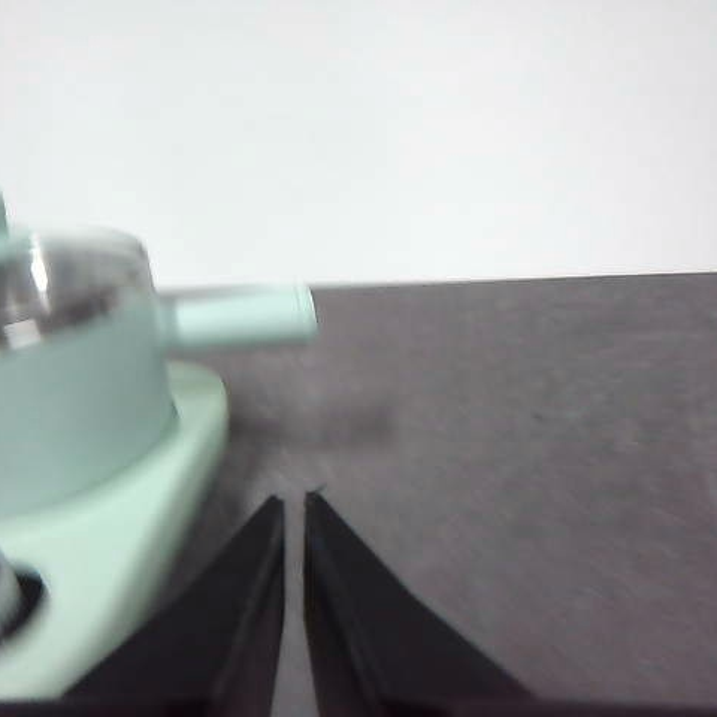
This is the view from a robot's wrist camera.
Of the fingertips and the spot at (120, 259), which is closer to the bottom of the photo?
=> The fingertips are nearer the bottom of the photo than the spot at (120, 259).
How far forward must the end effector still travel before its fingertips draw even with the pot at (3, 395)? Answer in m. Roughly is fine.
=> The approach depth from the fingertips to the pot at (3, 395) is about 0.16 m.
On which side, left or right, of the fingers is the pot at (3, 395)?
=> The lateral correction needed for the pot at (3, 395) is to the left.
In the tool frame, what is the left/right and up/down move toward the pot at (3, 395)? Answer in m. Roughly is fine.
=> The alignment correction needed for the pot at (3, 395) in the gripper's frame is 0.12 m left and 0.05 m down.
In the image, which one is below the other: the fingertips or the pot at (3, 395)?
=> The fingertips appear below the pot at (3, 395) in the image.
